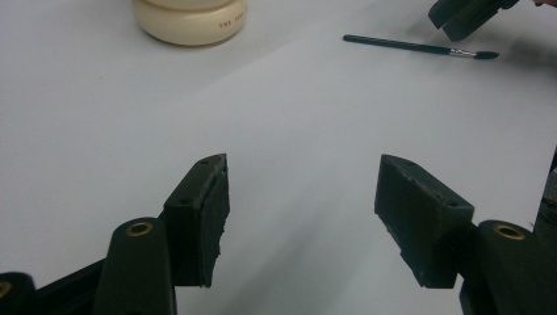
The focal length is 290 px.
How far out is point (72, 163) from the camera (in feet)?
0.579

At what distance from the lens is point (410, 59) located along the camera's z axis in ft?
0.929

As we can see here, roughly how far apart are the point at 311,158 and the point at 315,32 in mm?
161

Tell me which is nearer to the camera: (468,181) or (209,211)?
(209,211)

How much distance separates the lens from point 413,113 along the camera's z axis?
0.238 metres

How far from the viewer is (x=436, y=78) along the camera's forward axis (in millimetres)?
271

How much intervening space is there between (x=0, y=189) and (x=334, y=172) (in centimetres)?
19.9

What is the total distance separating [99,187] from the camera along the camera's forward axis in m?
0.169

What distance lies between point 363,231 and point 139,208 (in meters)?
0.132

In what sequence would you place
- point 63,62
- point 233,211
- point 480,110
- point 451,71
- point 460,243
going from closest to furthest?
point 460,243 → point 233,211 → point 63,62 → point 480,110 → point 451,71

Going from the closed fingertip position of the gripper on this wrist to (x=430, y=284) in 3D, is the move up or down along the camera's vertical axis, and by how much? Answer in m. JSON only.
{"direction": "down", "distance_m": 0.026}

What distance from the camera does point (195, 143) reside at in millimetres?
195

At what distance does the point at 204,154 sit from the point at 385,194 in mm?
130

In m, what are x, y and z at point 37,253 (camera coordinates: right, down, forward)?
(-0.123, 0.049, 0.144)

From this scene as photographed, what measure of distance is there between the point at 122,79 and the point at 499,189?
294 mm

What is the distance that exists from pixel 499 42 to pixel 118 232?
41.6 centimetres

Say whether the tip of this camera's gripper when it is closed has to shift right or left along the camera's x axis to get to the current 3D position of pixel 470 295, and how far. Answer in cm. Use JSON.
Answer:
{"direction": "right", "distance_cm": 3.4}

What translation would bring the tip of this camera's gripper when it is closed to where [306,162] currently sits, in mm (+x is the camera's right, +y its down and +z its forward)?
(10, -4, 83)

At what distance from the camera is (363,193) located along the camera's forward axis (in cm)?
18.7

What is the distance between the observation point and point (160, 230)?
6.7 cm

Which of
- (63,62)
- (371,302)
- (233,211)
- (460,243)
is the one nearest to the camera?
(460,243)

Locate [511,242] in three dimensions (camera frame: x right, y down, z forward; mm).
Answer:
(51, 19, 62)

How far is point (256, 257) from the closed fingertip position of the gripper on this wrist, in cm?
6.7

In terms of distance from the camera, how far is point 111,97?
0.211 metres

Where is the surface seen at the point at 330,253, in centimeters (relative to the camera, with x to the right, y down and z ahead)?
(2.9, 5.5, 16.1)

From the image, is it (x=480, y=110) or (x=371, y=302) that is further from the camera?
(x=480, y=110)
